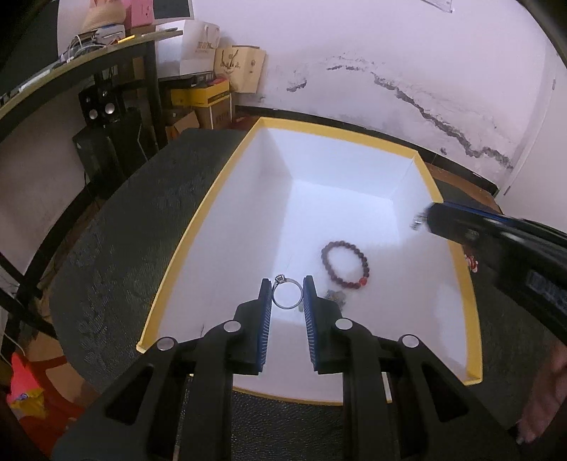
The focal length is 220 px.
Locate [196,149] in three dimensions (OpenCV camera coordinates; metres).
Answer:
(-0.186, -0.169, 0.411)

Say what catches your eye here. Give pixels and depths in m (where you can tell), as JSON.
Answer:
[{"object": "yellow-rimmed box", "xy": [198, 220], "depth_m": 0.163}, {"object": "silver ring", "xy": [287, 293]}, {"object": "dark red bead bracelet", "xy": [346, 264]}]

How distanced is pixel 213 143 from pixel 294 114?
124.3cm

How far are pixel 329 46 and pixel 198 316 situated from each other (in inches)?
61.28

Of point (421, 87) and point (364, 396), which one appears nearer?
point (364, 396)

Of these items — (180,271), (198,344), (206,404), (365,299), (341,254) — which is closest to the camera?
(206,404)

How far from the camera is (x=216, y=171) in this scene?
1.202 feet

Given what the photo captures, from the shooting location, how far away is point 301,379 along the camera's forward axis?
0.573ft

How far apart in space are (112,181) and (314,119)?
1368 mm

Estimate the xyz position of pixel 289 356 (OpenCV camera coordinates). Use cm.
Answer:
(0.5, 12.5, 19.0)

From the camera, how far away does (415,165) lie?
26.3 centimetres

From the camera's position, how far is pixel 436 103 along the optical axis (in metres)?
1.063

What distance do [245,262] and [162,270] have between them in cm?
10.7

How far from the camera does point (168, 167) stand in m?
0.368

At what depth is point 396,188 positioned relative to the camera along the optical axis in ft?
1.056

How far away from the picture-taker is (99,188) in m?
0.838

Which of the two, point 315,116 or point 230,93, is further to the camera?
point 315,116

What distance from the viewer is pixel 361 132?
1427mm
